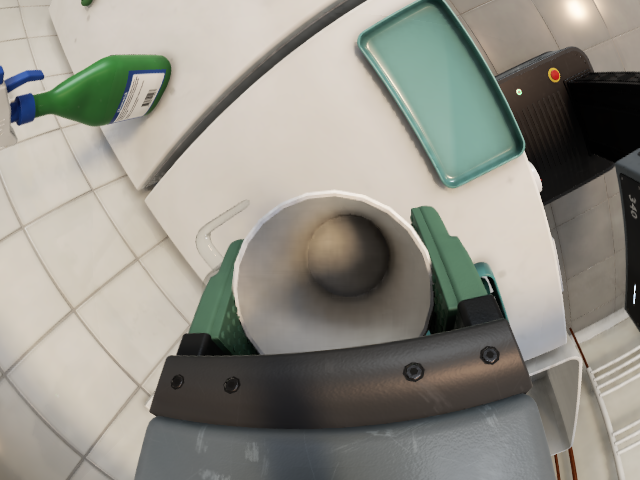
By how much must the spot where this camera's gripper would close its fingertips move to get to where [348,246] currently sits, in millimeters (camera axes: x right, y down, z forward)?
(12, -3, 61)

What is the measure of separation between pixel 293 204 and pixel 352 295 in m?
0.115

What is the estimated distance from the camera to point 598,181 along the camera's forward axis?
33.68 inches

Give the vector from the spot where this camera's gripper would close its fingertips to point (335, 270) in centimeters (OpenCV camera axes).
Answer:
(0.3, 1.3, 6.3)

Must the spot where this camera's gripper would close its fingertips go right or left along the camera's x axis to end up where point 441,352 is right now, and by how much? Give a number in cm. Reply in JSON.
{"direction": "right", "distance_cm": 2.0}

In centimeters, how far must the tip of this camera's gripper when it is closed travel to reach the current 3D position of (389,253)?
6.8

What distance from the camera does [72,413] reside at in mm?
238

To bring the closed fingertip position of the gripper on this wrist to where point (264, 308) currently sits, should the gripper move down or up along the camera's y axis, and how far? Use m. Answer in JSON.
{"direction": "down", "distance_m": 0.022}

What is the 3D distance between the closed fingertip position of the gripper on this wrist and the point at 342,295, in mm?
72

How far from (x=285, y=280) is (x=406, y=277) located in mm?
63

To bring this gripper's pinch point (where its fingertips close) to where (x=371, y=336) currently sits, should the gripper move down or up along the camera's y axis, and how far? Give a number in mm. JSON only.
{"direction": "down", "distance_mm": 38}

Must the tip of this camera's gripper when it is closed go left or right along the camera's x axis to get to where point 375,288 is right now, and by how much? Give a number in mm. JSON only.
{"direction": "right", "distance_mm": 30}

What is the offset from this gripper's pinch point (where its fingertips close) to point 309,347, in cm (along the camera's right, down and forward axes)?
(-1.2, 4.1, -0.8)

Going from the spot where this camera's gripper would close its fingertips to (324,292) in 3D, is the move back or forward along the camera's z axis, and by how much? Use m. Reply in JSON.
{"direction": "forward", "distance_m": 0.064}

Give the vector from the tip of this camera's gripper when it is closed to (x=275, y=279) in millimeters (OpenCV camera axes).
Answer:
(-29, 12, 8)

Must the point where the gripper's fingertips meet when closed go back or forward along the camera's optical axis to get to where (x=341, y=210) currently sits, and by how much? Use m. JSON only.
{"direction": "forward", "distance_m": 0.026}

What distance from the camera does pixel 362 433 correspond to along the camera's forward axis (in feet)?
0.157

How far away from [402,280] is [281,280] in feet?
0.202

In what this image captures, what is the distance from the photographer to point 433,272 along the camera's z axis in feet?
0.289

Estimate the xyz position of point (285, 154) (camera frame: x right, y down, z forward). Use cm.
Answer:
(-4.4, -10.8, 35.4)
